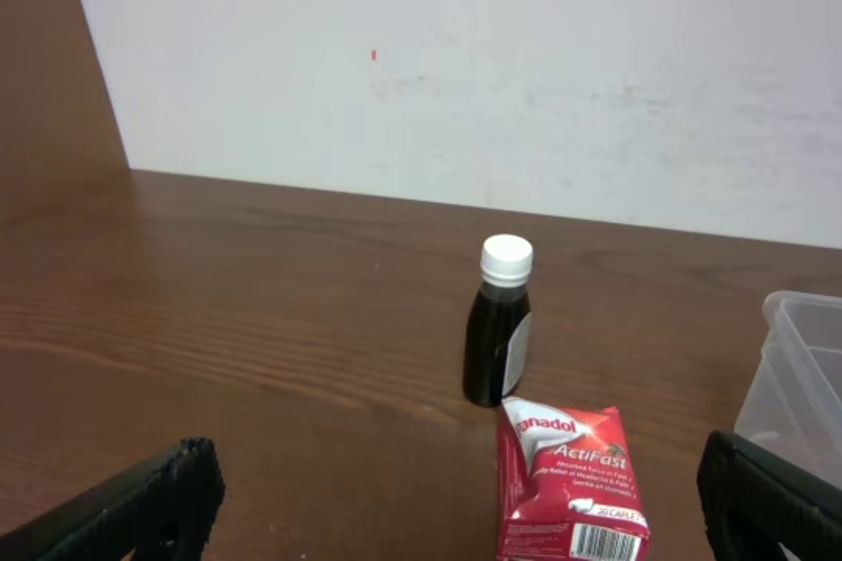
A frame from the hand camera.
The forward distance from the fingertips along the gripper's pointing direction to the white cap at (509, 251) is 7.9in.
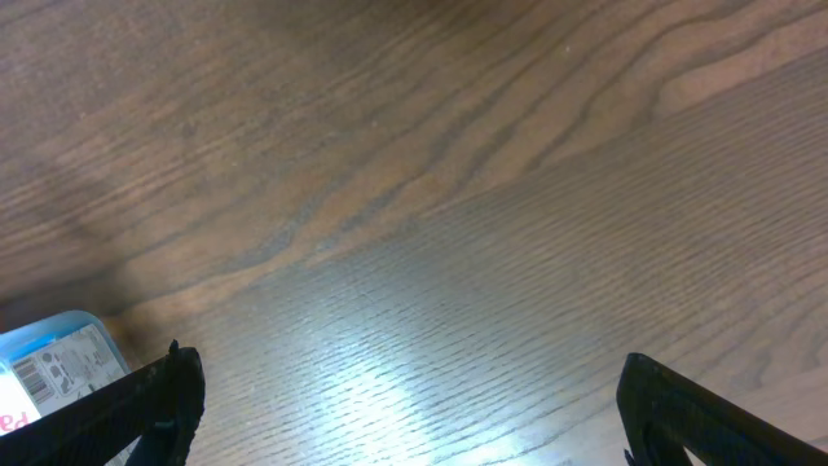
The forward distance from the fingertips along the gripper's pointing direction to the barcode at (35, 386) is 3.3in.
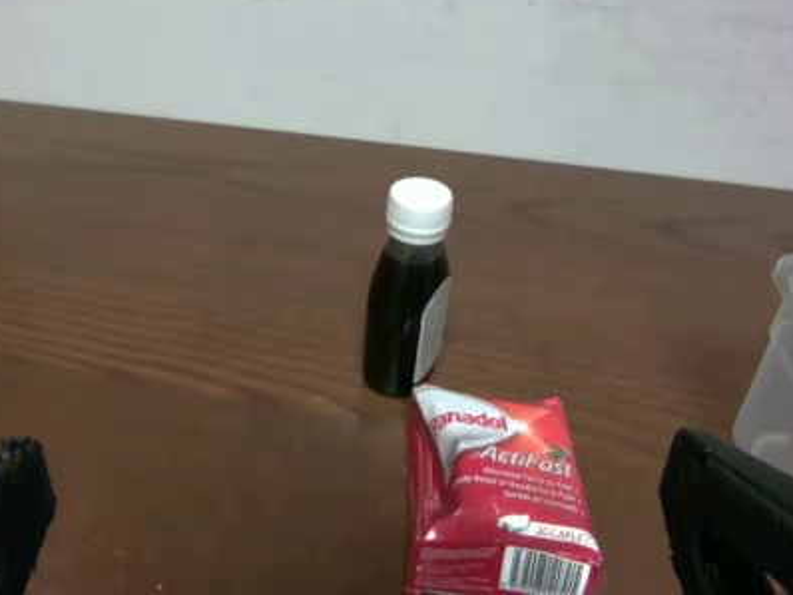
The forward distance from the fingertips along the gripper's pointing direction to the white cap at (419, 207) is 7.8in.
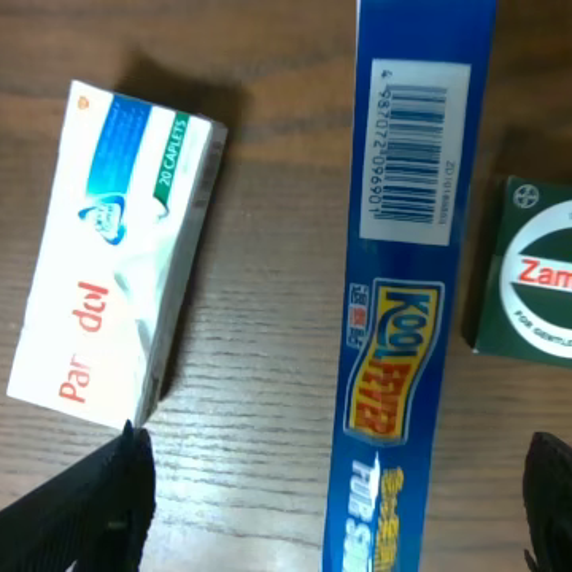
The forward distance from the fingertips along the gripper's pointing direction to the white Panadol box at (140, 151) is 4.2in.
